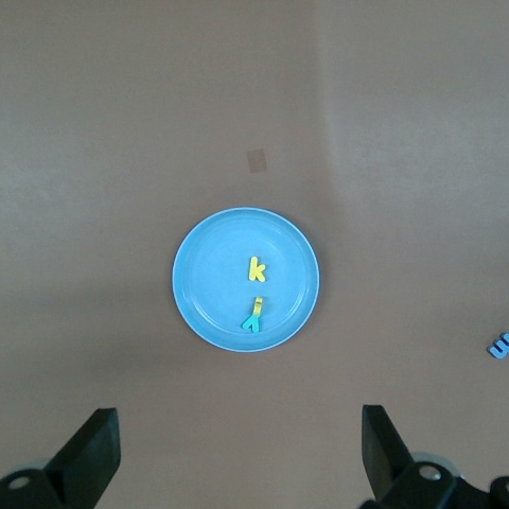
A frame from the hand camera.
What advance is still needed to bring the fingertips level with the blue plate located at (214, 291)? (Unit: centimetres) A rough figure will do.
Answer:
41 cm.
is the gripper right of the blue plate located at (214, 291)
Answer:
Yes.
